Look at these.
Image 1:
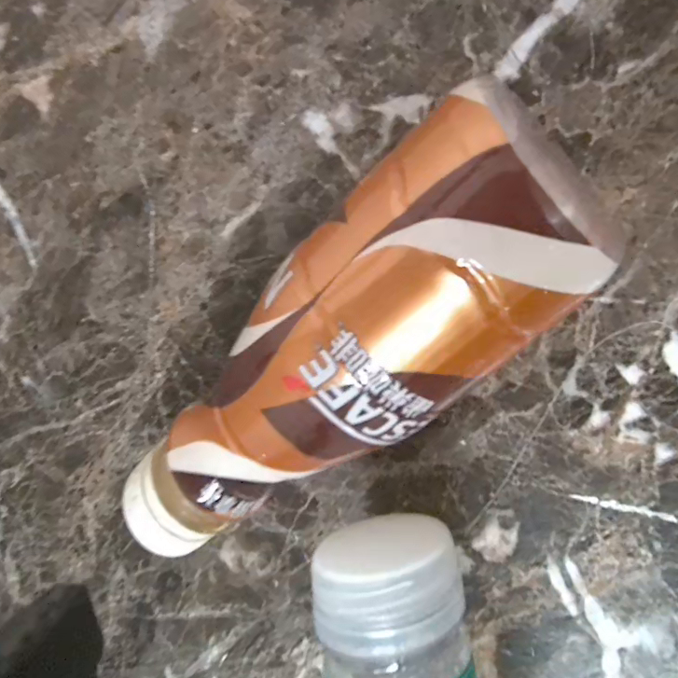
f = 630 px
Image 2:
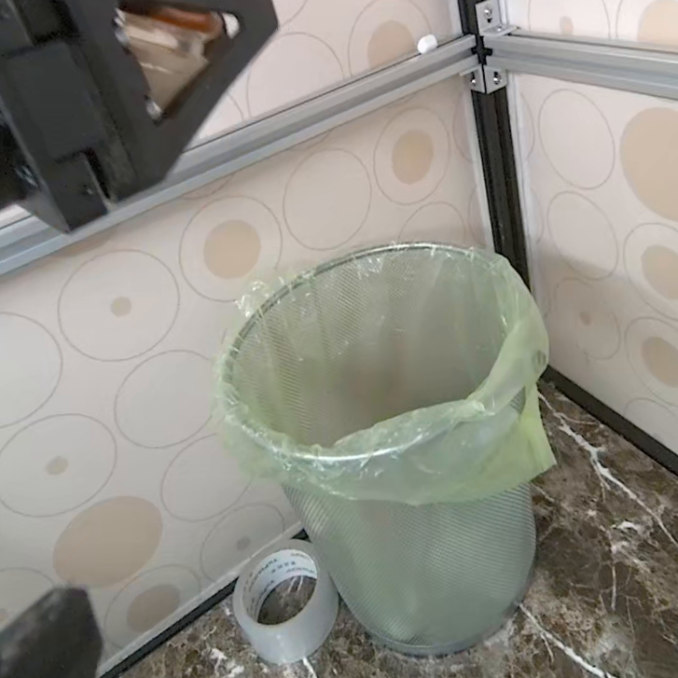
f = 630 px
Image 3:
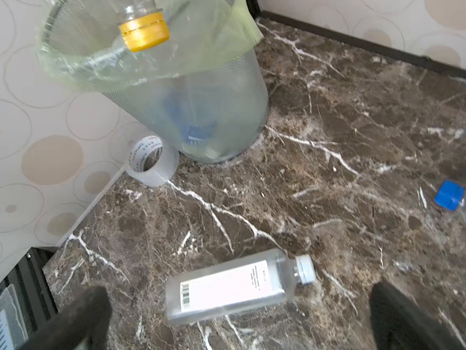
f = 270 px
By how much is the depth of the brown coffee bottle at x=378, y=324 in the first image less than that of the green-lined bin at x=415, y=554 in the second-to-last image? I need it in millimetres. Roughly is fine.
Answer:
360 mm
